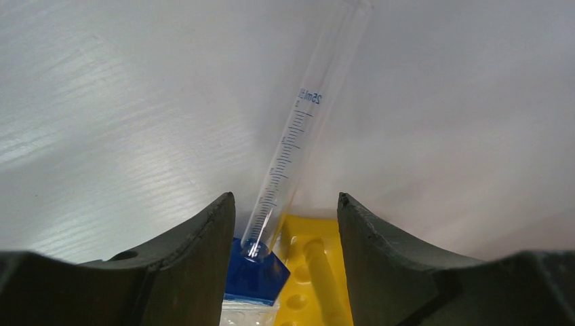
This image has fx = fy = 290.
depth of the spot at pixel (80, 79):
0.15 m.
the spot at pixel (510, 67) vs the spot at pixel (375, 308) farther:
The spot at pixel (510, 67).
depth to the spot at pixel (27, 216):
0.18 m.
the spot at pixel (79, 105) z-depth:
0.15 m.
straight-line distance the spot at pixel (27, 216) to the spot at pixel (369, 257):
0.20 m.
